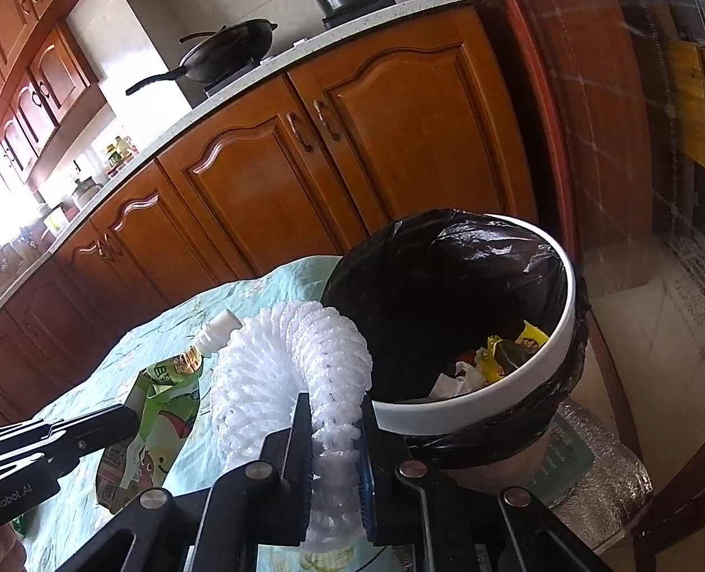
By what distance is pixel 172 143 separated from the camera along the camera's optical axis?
795 millimetres

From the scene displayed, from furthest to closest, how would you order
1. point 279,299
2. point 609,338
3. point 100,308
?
1. point 100,308
2. point 609,338
3. point 279,299

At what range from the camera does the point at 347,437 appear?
3.53 inches

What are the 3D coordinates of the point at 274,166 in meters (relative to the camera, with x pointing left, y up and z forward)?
(0.192, 0.304, 0.817)

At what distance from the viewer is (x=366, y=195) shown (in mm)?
839

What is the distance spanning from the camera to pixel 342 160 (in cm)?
78.9

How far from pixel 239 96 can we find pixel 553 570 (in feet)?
2.928

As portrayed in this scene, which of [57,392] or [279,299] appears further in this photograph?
[57,392]

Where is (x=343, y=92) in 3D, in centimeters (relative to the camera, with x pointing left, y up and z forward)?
(1.3, 43.4, 68.5)

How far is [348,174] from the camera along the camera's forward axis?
811mm

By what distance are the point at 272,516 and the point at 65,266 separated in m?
1.697

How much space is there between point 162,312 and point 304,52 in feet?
3.571

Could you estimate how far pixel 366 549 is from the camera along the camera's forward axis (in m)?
0.142

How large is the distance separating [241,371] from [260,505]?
66 mm

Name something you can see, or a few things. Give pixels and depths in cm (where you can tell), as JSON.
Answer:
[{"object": "trash bin", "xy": [491, 395], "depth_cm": 15.9}, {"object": "tabletop", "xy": [233, 295], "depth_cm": 46.2}, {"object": "green pouch", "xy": [155, 423], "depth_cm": 15.5}, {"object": "white foam fruit net", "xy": [290, 373]}]

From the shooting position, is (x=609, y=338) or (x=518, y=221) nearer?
(x=518, y=221)

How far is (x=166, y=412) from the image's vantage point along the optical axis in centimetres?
16.0

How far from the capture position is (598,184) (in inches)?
17.93
